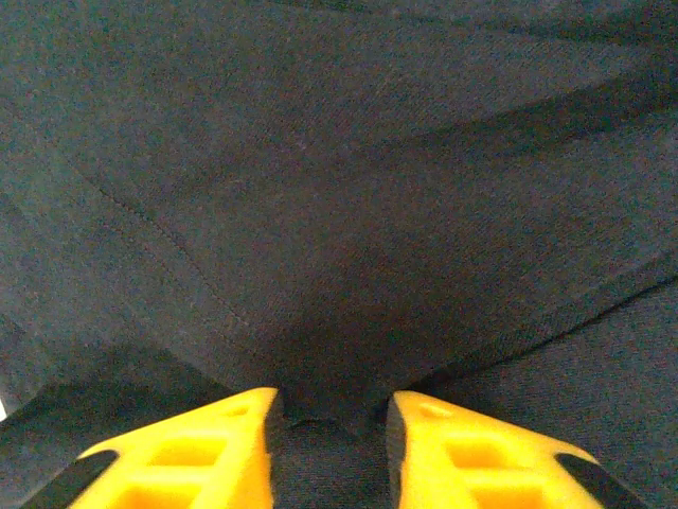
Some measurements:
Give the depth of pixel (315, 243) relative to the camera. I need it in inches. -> I'd say 3.5 in.
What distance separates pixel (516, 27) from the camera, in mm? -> Around 72 mm.
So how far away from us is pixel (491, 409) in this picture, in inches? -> 3.4 in.
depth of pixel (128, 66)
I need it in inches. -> I'd say 3.8 in.
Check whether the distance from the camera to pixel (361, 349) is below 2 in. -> no
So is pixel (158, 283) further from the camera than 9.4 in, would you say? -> no
